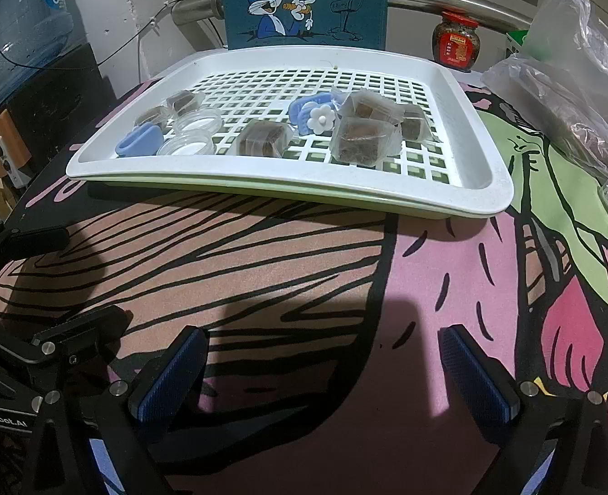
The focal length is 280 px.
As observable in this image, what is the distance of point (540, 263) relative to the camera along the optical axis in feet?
0.399

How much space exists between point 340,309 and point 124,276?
0.123 meters

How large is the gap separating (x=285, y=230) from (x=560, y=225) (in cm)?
19.0

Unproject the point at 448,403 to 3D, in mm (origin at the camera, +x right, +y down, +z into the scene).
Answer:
(58, 64, 89)

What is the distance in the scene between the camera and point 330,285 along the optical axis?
128mm

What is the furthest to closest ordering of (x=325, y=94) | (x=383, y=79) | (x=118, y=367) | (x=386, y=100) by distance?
(x=383, y=79) > (x=325, y=94) > (x=386, y=100) > (x=118, y=367)

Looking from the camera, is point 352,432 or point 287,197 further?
point 287,197

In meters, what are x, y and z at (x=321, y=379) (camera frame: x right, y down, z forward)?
(0.006, 0.052, 0.102)

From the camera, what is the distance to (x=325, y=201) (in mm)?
150

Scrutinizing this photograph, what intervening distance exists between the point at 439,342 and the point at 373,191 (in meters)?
0.071

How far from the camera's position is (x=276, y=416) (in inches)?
3.70

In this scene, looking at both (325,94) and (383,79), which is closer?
(325,94)

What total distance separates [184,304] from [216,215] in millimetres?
57

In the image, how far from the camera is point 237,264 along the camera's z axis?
13.8 centimetres

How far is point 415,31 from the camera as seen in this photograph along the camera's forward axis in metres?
0.367

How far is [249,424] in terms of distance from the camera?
0.092 metres

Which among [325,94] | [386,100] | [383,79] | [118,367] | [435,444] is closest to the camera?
[435,444]

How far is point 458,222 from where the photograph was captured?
14.5cm

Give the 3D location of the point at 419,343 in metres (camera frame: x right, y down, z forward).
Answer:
(0.049, 0.041, 0.107)

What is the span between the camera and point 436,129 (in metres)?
0.188

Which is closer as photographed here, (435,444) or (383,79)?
(435,444)

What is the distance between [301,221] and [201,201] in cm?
6.8
